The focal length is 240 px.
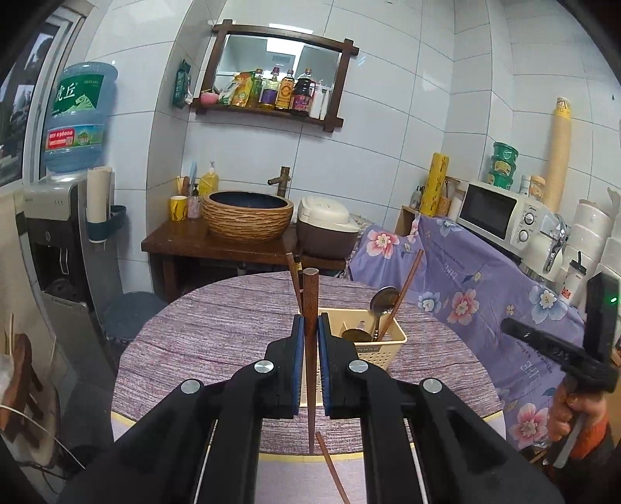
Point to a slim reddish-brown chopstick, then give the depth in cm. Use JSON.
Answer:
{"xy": [404, 287], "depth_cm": 33.4}

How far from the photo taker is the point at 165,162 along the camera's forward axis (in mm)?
820

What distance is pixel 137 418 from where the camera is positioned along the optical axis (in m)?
0.217

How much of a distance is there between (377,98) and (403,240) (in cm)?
82.2

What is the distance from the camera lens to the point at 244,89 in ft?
2.839

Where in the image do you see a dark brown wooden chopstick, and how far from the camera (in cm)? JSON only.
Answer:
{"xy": [310, 302], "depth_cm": 11.4}

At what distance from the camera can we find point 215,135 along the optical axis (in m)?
1.010

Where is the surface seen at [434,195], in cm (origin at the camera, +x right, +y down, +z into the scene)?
(66.8, -34.9, 113.9)

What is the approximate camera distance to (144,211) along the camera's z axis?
0.728 metres

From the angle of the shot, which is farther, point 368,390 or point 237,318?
point 237,318

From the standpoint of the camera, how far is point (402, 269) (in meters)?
0.925

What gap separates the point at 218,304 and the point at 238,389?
0.497m

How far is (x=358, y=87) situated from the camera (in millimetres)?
1022

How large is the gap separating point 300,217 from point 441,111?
1.226m

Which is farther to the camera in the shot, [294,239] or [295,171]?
[295,171]

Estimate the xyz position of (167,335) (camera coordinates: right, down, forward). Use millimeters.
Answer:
(-275, 145, 382)

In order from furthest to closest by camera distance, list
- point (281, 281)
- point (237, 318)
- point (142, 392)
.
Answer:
point (281, 281), point (237, 318), point (142, 392)

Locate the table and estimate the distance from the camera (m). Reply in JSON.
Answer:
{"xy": [217, 341], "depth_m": 0.415}

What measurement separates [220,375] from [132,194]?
0.768 metres

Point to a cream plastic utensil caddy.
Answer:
[388, 341]

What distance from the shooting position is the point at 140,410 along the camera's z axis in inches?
9.09

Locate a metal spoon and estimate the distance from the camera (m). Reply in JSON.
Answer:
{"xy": [382, 300], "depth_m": 0.324}
